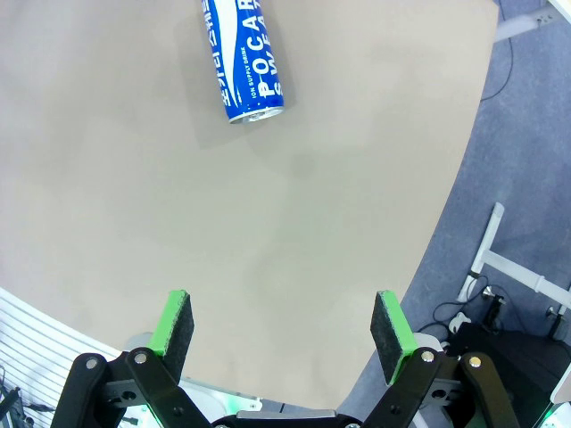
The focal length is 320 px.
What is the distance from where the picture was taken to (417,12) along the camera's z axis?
11.68 inches

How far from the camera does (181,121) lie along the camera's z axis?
299 millimetres

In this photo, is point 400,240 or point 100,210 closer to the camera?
point 100,210

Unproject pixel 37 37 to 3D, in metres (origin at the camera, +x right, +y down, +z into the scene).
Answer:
(-0.294, -0.216, 0.255)

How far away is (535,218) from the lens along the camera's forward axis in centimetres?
133.1

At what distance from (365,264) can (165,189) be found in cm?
22.6

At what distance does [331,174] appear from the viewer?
1.066ft

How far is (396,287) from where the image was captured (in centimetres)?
35.8

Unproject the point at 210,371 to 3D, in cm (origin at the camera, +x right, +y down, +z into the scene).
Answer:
(-9.2, 18.3, 35.7)

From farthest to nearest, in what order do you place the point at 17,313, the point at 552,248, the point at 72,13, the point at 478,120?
the point at 552,248
the point at 478,120
the point at 17,313
the point at 72,13

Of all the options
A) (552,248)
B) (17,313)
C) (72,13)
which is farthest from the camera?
(552,248)

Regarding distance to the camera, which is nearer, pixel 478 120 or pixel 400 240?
pixel 400 240

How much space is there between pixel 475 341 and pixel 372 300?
46.68 inches

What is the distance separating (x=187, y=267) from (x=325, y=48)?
0.882ft

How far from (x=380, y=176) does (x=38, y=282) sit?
1.387ft

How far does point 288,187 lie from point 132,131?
170 mm

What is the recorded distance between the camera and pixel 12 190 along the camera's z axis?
0.944 ft

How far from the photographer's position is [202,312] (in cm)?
34.1

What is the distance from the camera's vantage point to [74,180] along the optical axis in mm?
297

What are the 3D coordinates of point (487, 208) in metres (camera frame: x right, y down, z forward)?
(0.920, -0.054, 1.288)

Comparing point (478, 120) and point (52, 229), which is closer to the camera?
point (52, 229)

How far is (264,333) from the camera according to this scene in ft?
1.16

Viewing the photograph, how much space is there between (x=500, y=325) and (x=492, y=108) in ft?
3.45
